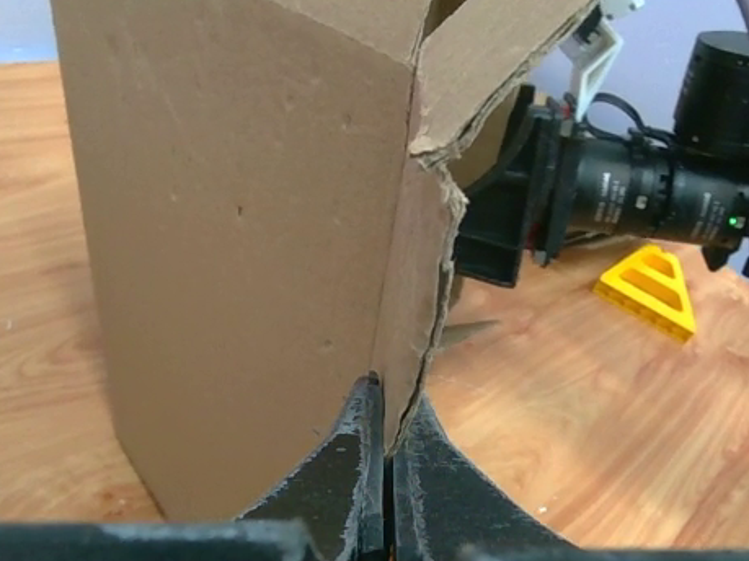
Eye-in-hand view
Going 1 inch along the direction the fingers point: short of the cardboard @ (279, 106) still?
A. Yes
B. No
A.
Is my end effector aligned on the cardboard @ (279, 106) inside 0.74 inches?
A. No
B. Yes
A.
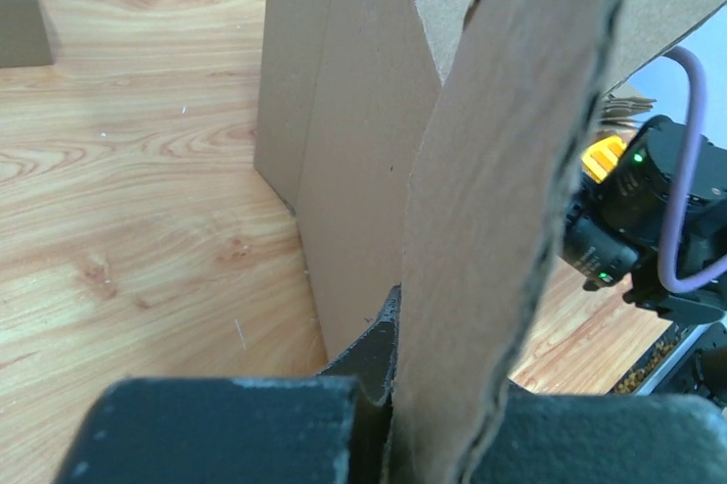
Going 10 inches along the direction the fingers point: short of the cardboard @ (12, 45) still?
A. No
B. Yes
A.
